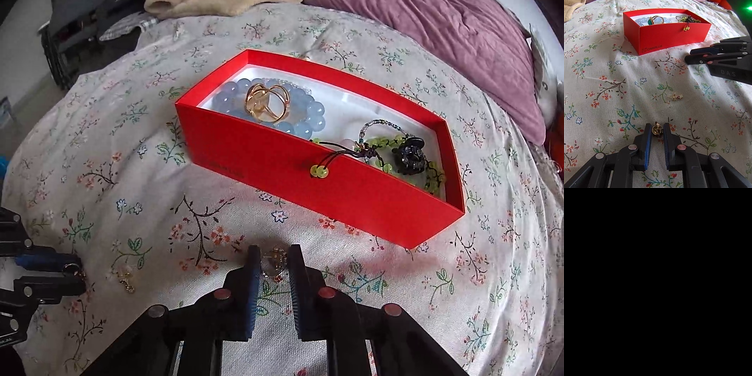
Query: Report the depth value at the point at x=689, y=160.
Result: 6.1 cm
Query: Is the gold dangle earring at x=677, y=97 further back in the scene than the small gold earring at x=657, y=129? Return a boolean.
Result: true
Query: Along the viewing direction, how far away is the point at x=604, y=70?
Result: 14.4 cm
Query: How much distance separates the camera from the floral bedspread at x=586, y=86?
Result: 12.7 cm
Query: How far is the point at x=670, y=157 from where the picture was taken?
Result: 6.8 cm
Query: what depth is the point at x=712, y=52 at
Result: 15.4 cm
